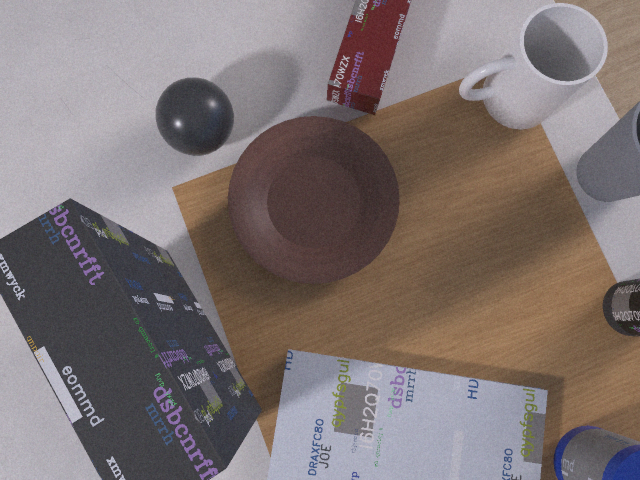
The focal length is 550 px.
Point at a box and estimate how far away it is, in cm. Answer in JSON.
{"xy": [125, 347], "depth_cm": 28.0}
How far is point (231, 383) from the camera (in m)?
0.411
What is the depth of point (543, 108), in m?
0.466
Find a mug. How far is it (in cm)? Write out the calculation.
Pixel: (553, 52)
Edges: (512, 40), (567, 98)
Size in the image = sqrt((567 - 512)**2 + (98 - 40)**2) = 80 px
True size ~ 6.5 cm
Distance = focal length * true size / size in the image = 550 * 6.5 / 80 = 44.7 cm
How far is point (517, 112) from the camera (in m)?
0.484
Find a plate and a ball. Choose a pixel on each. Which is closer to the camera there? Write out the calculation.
Plate: pixel (313, 199), depth ~ 49.7 cm
Ball: pixel (194, 116), depth ~ 44.6 cm
Depths: 44.6 < 49.7
Answer: ball
